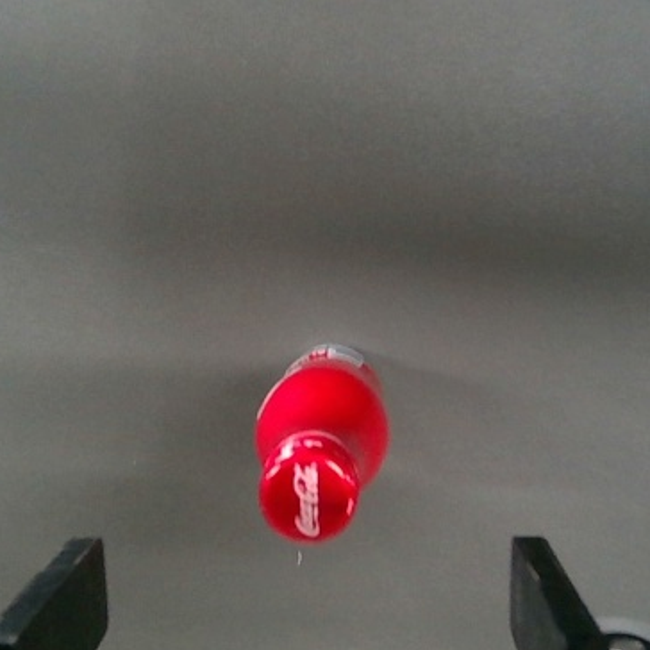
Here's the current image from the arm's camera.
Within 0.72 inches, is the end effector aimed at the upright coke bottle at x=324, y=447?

yes

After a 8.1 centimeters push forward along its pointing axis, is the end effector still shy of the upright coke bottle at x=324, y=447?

no

